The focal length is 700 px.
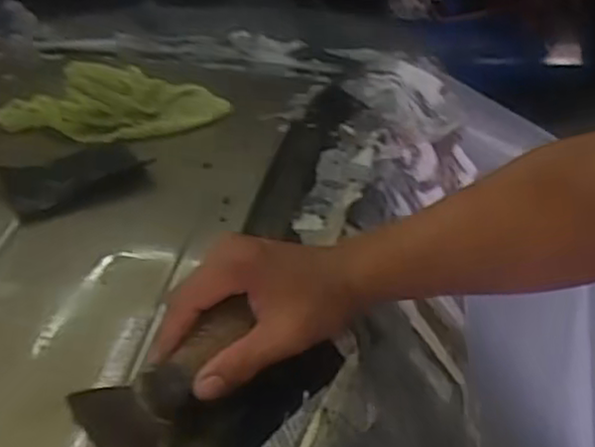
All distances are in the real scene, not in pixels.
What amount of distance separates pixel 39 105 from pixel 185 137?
13.7 cm

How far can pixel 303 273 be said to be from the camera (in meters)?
0.451

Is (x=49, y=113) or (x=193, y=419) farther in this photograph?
(x=49, y=113)

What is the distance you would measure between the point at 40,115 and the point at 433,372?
1.458 ft

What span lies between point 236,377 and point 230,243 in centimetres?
8.2

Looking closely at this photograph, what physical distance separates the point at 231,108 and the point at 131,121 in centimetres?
10.9

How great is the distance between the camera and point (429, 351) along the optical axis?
24.82 inches

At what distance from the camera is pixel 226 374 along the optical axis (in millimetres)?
428

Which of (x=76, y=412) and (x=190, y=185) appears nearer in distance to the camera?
(x=76, y=412)

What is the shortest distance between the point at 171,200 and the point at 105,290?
133 mm

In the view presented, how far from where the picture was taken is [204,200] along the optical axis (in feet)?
2.158

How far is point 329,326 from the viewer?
1.489 ft

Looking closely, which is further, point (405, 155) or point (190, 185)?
point (405, 155)

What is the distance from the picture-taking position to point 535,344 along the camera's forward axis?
3.323 ft

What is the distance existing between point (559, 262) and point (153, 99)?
0.457m

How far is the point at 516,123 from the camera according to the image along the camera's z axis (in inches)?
55.56

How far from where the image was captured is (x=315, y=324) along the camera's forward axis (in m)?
0.447

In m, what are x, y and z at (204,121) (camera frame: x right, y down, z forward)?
(-0.089, -0.104, 0.756)

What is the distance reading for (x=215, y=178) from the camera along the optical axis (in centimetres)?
67.7

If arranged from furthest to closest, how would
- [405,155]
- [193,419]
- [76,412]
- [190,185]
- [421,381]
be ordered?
1. [405,155]
2. [190,185]
3. [421,381]
4. [193,419]
5. [76,412]

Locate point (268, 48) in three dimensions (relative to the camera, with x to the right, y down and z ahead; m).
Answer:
(-0.038, -0.276, 1.138)

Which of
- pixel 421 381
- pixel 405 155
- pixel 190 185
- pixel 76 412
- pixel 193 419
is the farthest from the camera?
pixel 405 155

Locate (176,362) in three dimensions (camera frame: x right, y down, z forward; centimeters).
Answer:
(-6.7, 8.1, 43.6)
